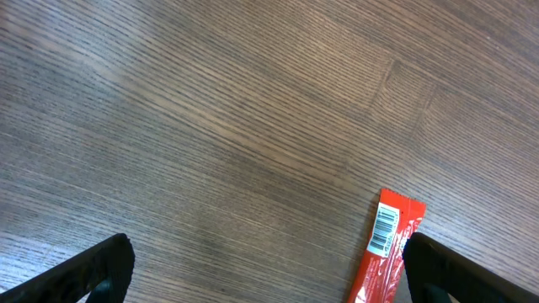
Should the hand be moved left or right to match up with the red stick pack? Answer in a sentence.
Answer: Relative to the gripper, the red stick pack is on the right.
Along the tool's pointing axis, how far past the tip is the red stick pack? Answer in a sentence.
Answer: Along where the gripper points, the separation between its tips and the red stick pack is 3.0 inches.
